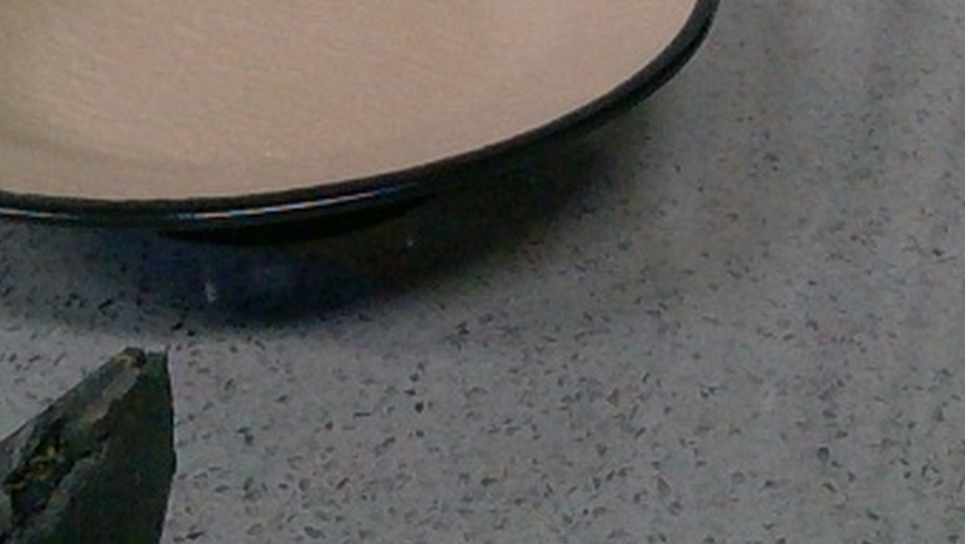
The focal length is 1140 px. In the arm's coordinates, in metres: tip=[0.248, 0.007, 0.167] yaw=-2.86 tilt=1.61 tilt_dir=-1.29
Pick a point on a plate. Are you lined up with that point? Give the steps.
Plate: at (260, 24)
Where the gripper would land if lowered vertically: below the image
Error right in the image ≈ -0.081 m
Error up in the image ≈ 0.213 m
Image right, in the arm's axes = (cos(yaw), sin(yaw)) = (cos(-2.86), sin(-2.86)) = (-0.961, -0.278)
Image up, in the arm's axes = (-sin(yaw), cos(yaw)) = (0.278, -0.961)
Move = error right · image right + error up · image up = -0.081 · (-0.961, -0.278) + 0.213 · (0.278, -0.961) = (0.137, -0.182) m
Goal = tip + move = (0.248, 0.007) + (0.137, -0.182) = (0.385, -0.175) m
Length of the move = √(0.137² + (-0.182)²) = 0.228 m
Lined up (within 0.02 m)? 0.228 ≥ 0.02, so no
